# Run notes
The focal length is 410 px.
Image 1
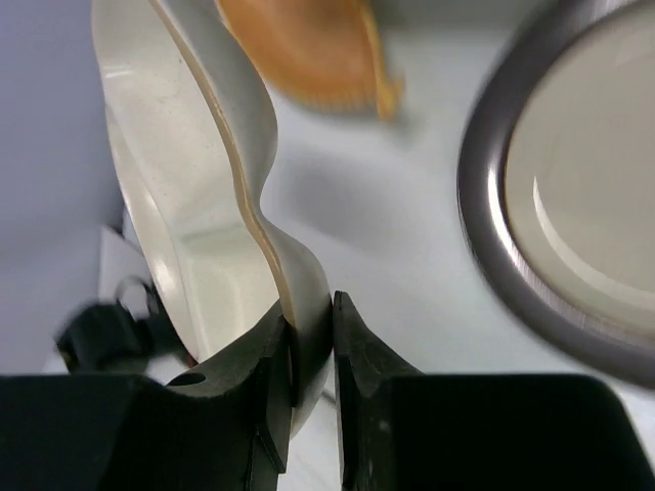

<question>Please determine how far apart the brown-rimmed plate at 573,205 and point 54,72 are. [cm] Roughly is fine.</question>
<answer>66</answer>
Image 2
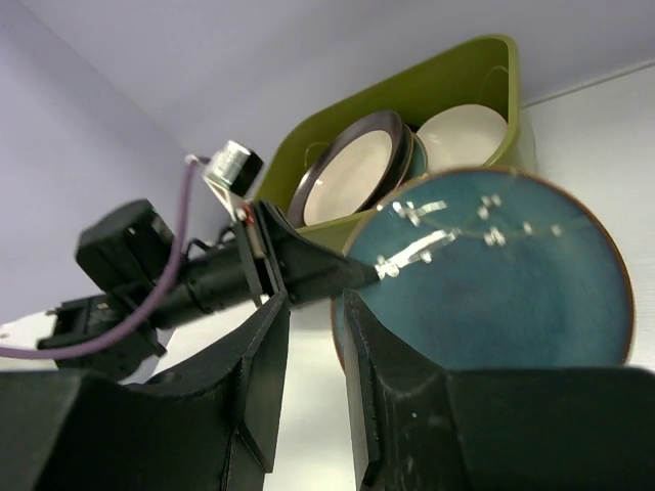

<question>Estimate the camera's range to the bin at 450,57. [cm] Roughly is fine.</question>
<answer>54</answer>
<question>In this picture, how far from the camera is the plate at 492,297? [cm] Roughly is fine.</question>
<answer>28</answer>
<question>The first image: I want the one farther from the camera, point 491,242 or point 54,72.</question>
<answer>point 54,72</answer>
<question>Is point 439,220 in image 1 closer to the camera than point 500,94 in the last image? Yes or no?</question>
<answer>yes</answer>
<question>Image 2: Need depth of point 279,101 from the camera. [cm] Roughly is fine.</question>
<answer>80</answer>
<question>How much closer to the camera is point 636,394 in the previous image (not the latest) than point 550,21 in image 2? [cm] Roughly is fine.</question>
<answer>33</answer>
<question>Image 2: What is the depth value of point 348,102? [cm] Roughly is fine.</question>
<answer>64</answer>
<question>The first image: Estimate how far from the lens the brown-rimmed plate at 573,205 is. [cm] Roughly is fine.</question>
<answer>23</answer>
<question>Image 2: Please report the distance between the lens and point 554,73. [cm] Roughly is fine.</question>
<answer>60</answer>
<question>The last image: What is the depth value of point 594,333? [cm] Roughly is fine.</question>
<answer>23</answer>
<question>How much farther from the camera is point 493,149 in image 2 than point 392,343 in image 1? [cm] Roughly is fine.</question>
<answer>16</answer>
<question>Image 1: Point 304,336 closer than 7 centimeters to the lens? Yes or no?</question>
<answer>no</answer>
